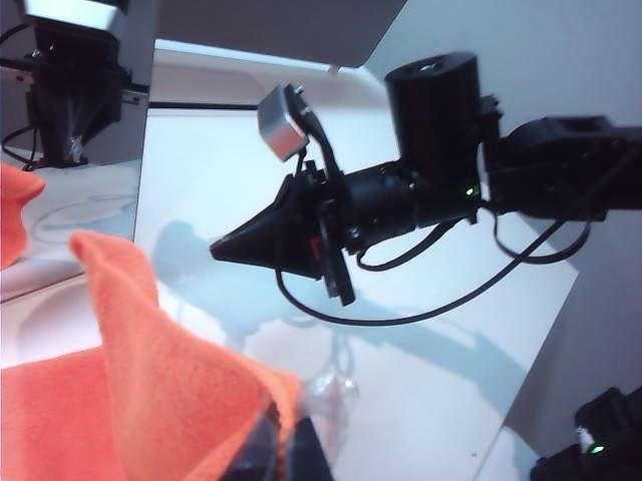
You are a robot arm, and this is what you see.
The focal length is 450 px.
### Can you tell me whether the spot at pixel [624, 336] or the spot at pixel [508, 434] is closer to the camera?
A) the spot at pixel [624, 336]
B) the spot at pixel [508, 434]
B

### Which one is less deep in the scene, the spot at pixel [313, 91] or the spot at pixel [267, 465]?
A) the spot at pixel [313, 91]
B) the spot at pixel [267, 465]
B

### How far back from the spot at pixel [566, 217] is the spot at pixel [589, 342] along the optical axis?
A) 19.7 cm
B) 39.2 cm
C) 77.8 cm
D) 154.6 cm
C

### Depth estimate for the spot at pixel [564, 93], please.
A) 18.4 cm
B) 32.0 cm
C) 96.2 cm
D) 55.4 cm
C

